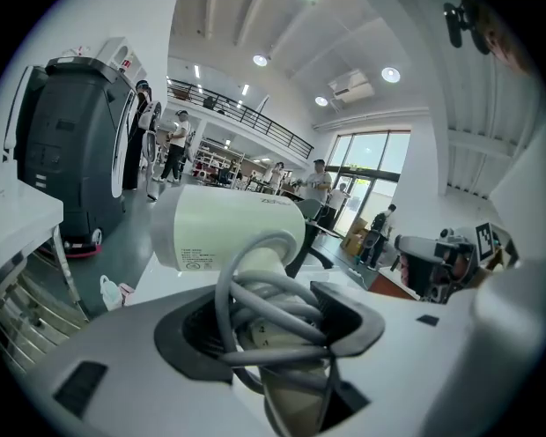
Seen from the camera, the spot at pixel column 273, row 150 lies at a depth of 5.537 meters.
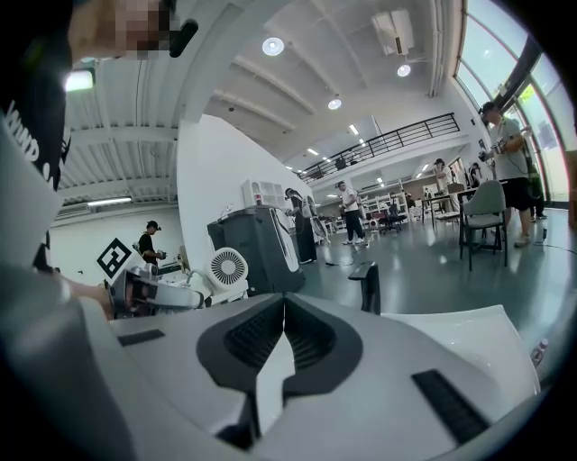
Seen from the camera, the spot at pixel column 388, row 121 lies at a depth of 4.015 meters.
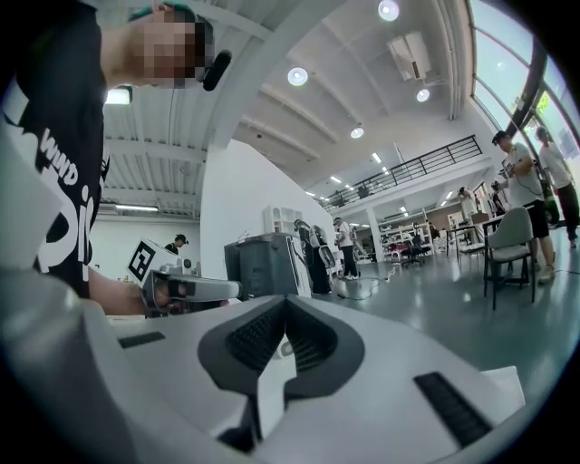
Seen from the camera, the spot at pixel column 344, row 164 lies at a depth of 6.223 meters.
